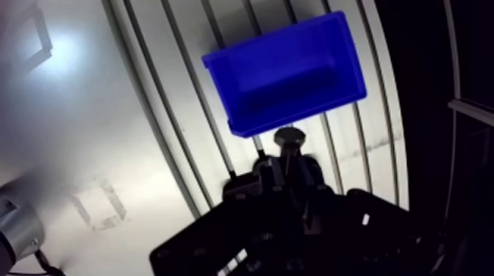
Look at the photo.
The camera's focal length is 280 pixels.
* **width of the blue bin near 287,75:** 3.9 inches.
